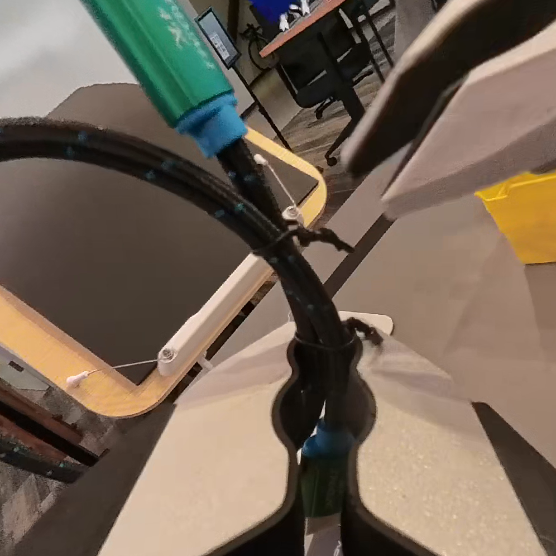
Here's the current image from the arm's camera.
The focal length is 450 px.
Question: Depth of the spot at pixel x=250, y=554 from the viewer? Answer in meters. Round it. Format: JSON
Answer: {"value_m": 0.06}

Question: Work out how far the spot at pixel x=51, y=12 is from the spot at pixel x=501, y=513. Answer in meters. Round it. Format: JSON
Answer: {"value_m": 5.29}

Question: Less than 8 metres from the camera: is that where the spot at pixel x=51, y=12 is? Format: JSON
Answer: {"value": true}

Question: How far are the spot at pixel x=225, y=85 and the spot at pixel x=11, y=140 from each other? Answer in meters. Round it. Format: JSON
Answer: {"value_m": 0.04}

